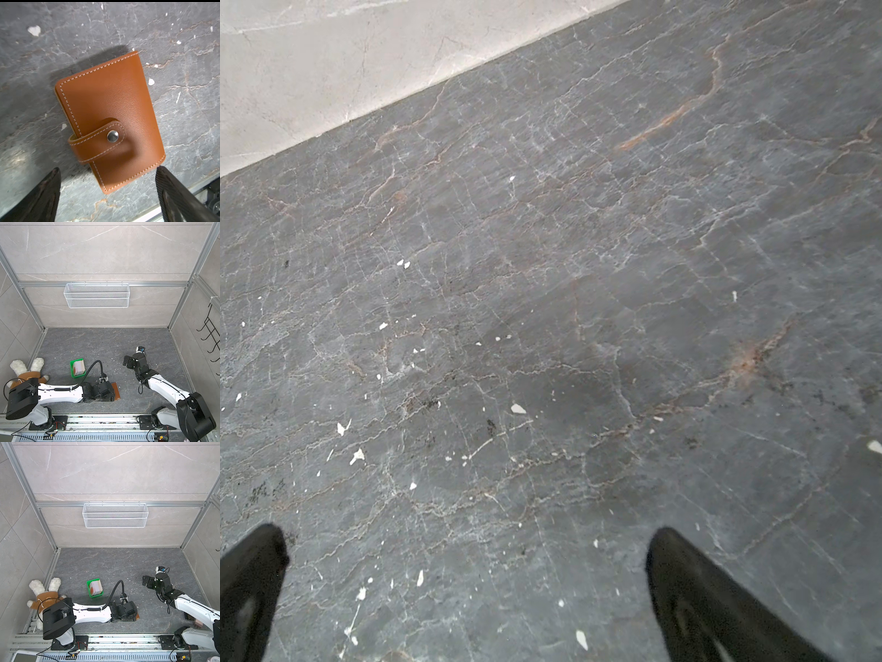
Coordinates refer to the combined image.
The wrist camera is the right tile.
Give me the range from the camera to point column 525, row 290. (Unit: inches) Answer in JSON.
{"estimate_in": 10}
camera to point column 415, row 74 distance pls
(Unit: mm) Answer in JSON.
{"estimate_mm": 380}
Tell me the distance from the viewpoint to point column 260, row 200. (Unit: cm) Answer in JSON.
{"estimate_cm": 35}
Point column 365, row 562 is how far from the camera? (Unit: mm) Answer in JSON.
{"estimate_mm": 197}
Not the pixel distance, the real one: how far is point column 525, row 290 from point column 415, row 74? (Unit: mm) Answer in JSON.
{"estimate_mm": 295}
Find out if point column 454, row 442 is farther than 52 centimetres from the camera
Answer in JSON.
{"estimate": false}
